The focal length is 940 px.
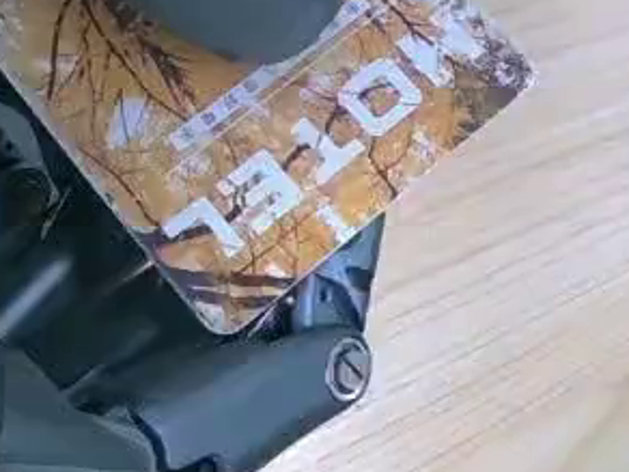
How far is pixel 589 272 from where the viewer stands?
0.25m

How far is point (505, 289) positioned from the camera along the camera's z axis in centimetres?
23.5

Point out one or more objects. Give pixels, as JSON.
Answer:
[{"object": "card", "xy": [291, 113]}]

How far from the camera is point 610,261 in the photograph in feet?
0.82

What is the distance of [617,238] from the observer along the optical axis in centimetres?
25.0

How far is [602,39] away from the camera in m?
0.25

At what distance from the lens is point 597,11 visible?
0.25 meters

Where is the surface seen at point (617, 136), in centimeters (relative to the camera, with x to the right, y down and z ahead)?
(8.1, -2.7, 25.0)

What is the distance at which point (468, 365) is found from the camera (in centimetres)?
23.0

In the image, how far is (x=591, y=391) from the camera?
0.25 m
